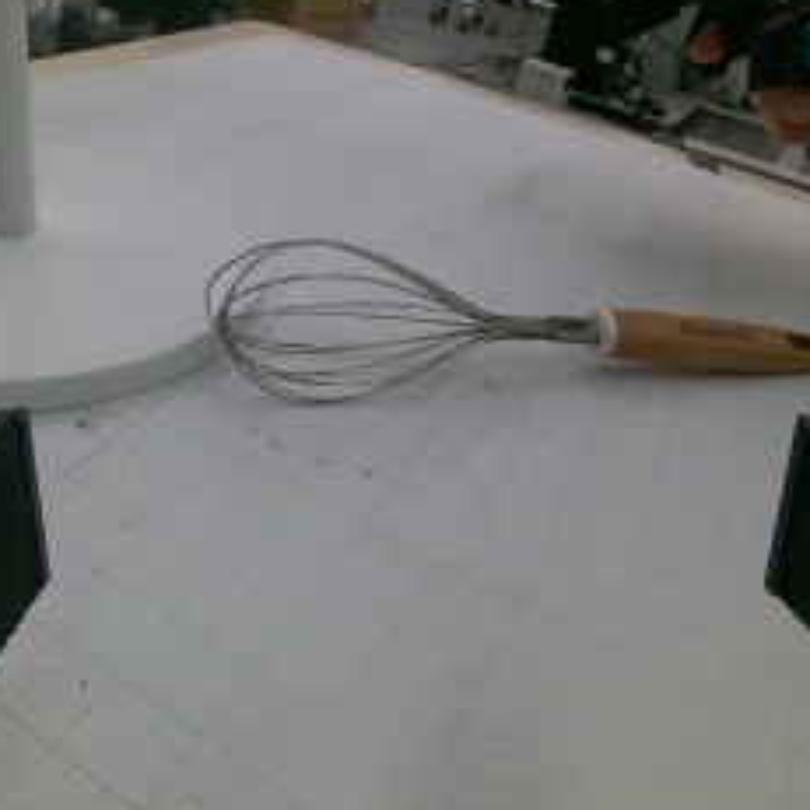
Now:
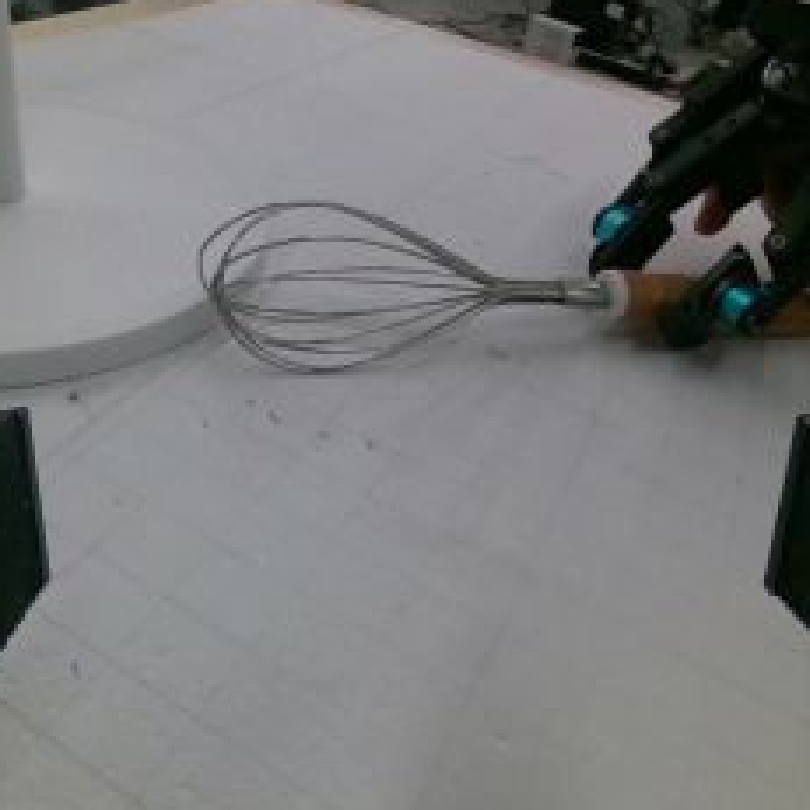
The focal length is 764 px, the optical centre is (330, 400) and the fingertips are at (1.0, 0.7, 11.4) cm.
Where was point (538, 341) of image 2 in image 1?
[531, 376]
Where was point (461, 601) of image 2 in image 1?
[456, 624]
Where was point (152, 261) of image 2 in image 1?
[159, 294]
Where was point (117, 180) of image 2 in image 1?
[125, 215]
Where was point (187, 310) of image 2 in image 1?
[193, 341]
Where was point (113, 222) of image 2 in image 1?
[122, 256]
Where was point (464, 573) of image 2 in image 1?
[459, 598]
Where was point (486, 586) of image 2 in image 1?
[480, 611]
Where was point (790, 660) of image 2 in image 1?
[772, 684]
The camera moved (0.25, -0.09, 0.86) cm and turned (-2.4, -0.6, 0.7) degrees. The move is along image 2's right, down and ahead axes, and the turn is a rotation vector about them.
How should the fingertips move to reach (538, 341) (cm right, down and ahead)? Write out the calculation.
Match in image 1: (531, 376)
Lens distortion: small
Corrected for the turn = (531, 376) rotated by (2.4, 0.6, -0.7) degrees = (540, 341)
Parallax in x = 540 - 538 = 2 px, too small to triangulate
Depth by eye ≈ 28.8 cm
Right of the camera = (x - centre x) · depth / focal length = (538 - 330) · 28.8 / 764 = 7.8 cm
Down from the camera = (y - centre y) · depth / focal length = (341 - 400) · 28.8 / 764 = -2.2 cm
Offset = (right, down, depth) - fingertips = (7.8, -2.2, 28.8) - (1.0, 0.7, 11.4) = (6.8, -2.9, 17.4) cm
Between the fingers? no
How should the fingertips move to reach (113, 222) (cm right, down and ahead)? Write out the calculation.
Match in image 1: (122, 256)
Lens distortion: small, but the parallax is too slight for a reliable depth
Depth by eye ≈ 28.8 cm
Right of the camera = (x - centre x) · depth / focal length = (113 - 330) · 28.8 / 764 = -8.2 cm
Down from the camera = (y - centre y) · depth / focal length = (222 - 400) · 28.8 / 764 = -6.7 cm
Offset = (right, down, depth) - fingertips = (-8.2, -6.7, 28.8) - (1.0, 0.7, 11.4) = (-9.2, -7.4, 17.4) cm
Between the fingers? no
